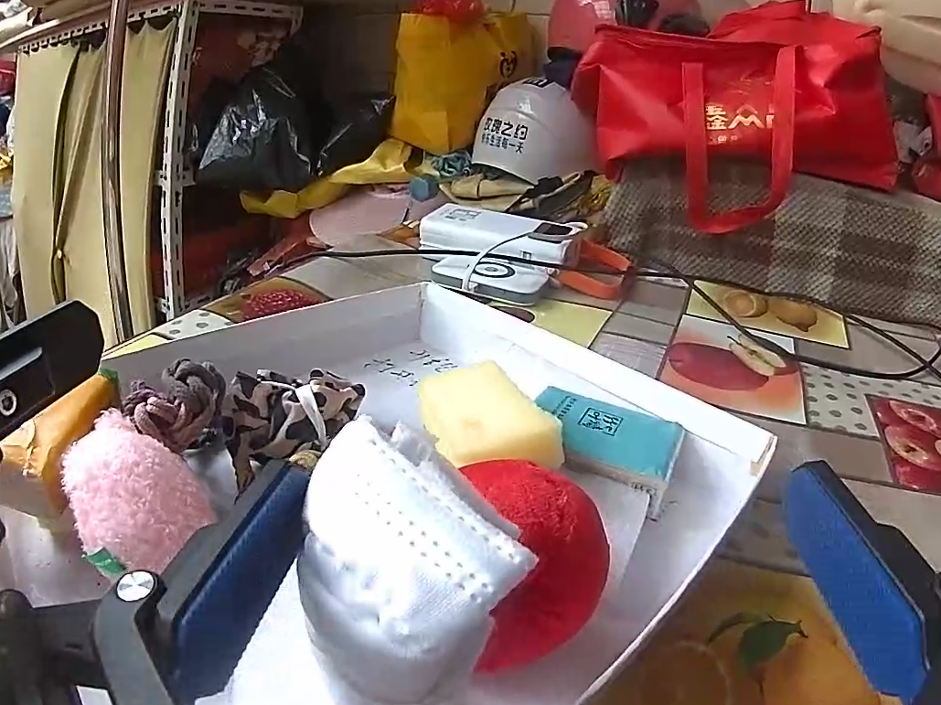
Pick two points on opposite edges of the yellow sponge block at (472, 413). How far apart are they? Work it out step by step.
Physical size ≈ 5.4 cm
Endpoints: (420, 413), (553, 415)
Size in pixels = √((553 - 420)² + (415 - 413)²) = 133 px
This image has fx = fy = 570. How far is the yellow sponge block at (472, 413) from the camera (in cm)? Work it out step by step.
Distance from the camera = focal length · physical size / size in pixels = 570 · 5.4 / 133 = 23.1 cm
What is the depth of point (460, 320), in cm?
35.2
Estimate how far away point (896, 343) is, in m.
0.436
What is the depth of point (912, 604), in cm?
6.0
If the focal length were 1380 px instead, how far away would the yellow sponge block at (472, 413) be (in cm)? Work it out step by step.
Distance from the camera = focal length · physical size / size in pixels = 1380 · 5.4 / 133 = 56.0 cm
